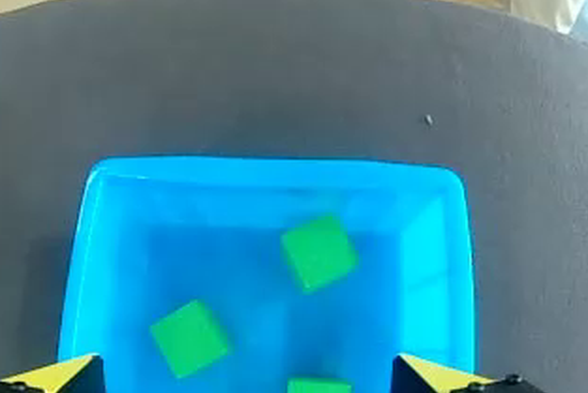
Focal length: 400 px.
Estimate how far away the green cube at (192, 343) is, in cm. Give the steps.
Real size ≈ 3.1 cm
Opposite edges: (174, 313), (206, 366)
Apparent size = √((206 − 174)² + (366 − 313)²) = 62 px
Distance = focal length × real size ÷ apparent size = 400 × 3.1 ÷ 62 = 20.0 cm
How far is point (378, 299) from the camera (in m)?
0.213
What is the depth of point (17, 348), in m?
0.218
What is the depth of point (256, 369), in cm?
20.7
